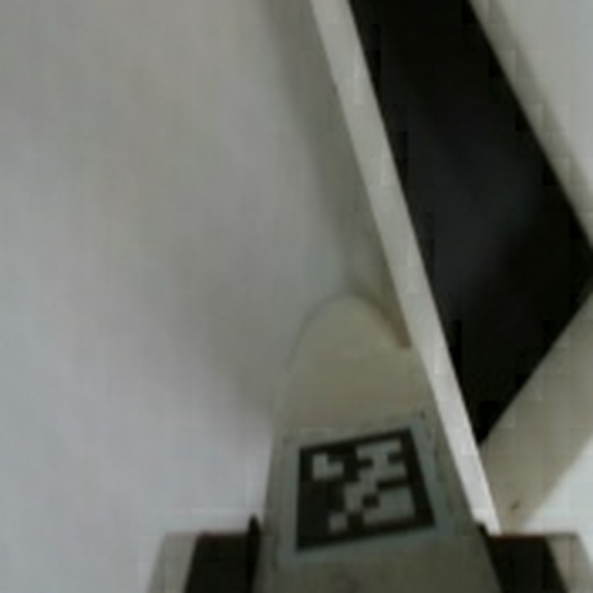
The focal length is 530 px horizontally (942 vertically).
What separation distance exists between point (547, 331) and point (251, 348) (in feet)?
0.252

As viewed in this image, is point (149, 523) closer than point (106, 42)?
No

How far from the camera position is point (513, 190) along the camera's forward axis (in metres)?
0.131

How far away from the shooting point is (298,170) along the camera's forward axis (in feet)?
0.415

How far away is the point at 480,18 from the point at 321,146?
0.040 meters

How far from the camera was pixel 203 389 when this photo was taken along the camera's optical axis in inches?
5.48

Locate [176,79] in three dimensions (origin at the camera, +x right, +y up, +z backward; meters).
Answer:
(-0.028, 0.029, -0.126)

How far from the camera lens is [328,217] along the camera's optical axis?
5.01 inches

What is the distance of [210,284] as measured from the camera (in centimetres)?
13.4

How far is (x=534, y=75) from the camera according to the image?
106 millimetres

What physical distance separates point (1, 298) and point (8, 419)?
0.063 feet

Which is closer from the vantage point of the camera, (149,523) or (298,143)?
(298,143)

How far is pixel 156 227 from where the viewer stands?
0.133m

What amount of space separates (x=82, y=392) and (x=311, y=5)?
3.21 inches

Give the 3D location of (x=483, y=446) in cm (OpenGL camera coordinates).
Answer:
(5.0, -2.3, -14.0)

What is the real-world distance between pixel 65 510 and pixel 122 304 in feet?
0.127

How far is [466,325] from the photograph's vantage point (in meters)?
0.138

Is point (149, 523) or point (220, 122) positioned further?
point (149, 523)

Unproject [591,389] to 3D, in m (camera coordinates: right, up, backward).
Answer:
(0.069, -0.012, -0.122)

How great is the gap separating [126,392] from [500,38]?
0.340ft

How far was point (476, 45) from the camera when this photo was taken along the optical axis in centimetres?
12.7
